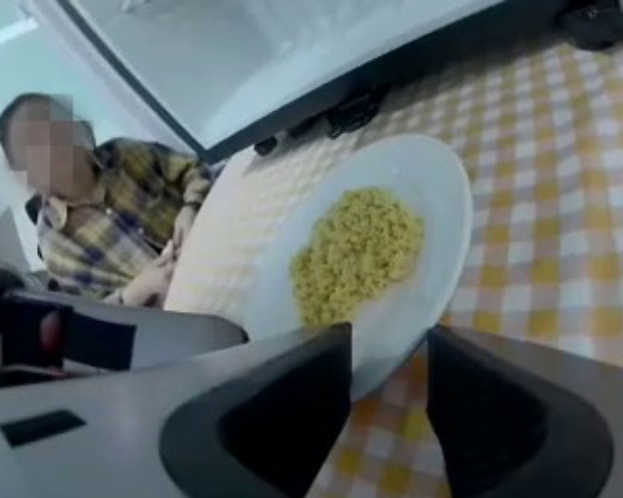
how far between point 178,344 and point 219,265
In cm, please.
17.3
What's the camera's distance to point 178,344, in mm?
135
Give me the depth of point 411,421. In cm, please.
11.1
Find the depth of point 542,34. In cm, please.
14.9
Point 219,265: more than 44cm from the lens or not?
no
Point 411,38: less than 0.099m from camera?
no
